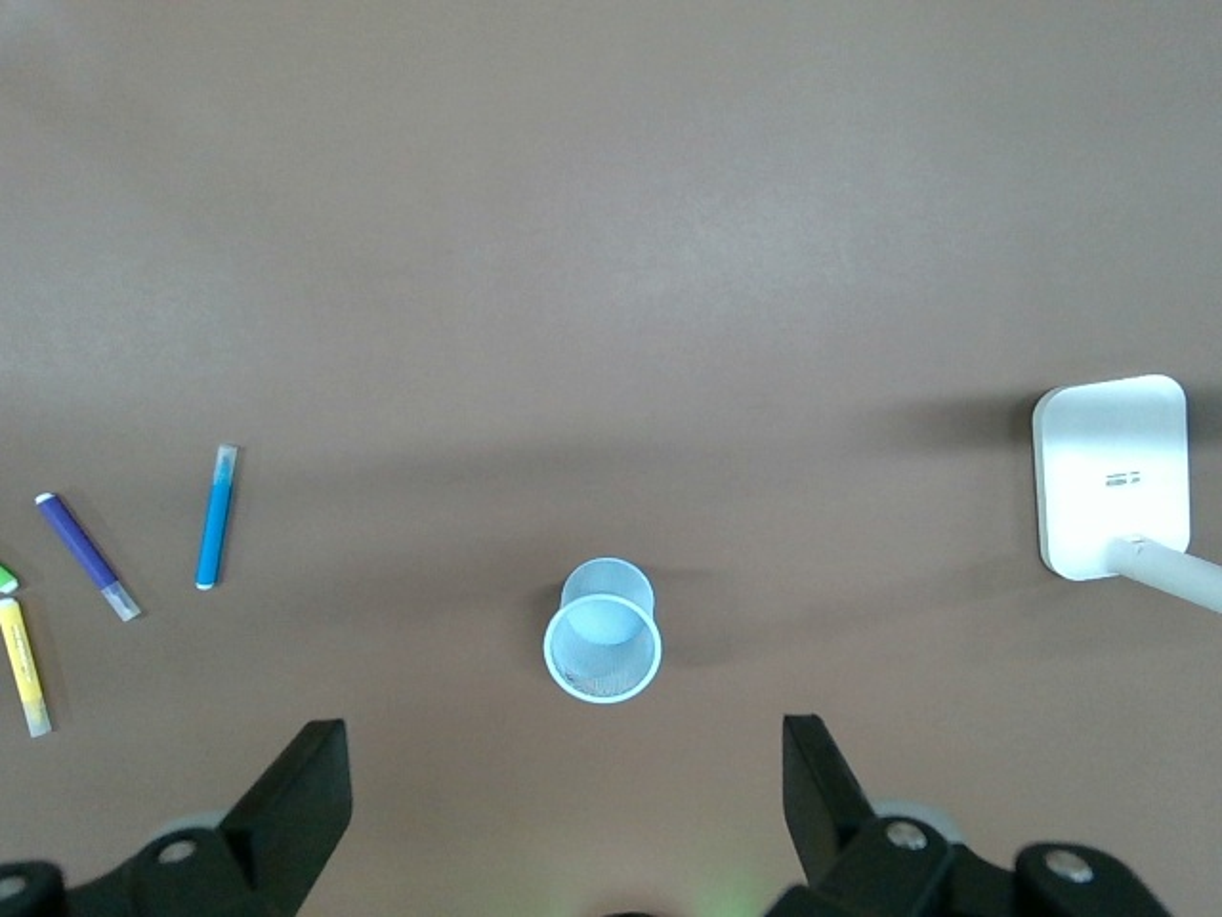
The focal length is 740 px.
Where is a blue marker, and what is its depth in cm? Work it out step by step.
Position in the image: (52, 507)
Edge pixels: (42, 493), (132, 616)
Apparent span = √((132 − 42)² + (616 − 493)²) = 152 px
Actual span ≈ 13.2 cm
Depth = focal length × actual span / apparent span = 740 × 13.2 / 152 = 64.3 cm
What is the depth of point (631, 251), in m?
0.610
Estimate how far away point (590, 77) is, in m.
0.588
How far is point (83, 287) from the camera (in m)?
0.623
